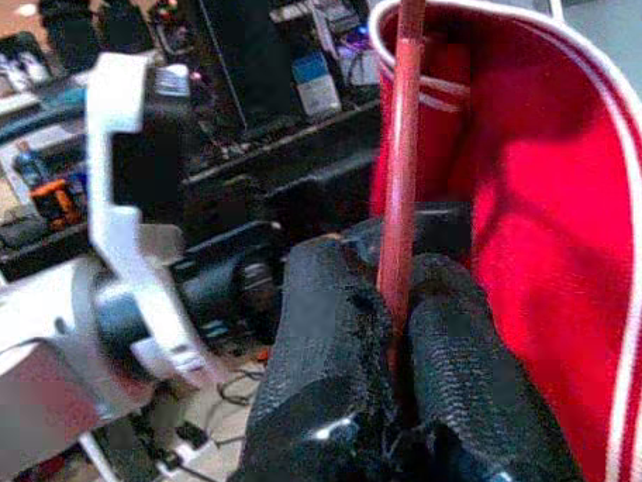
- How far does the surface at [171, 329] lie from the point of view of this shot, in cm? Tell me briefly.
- Looking through the camera, the surface at [171, 329] is about 19.9 cm away.
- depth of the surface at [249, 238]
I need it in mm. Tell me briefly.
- The surface at [249, 238] lies at roughly 204 mm from the camera.
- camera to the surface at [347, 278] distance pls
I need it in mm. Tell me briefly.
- The surface at [347, 278] sits 77 mm from the camera.
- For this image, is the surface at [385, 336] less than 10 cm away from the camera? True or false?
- true
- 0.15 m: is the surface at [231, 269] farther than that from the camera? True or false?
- true
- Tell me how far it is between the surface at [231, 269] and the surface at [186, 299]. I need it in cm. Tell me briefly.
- distance from the surface at [231, 269] to the surface at [186, 299] is roughly 1.9 cm
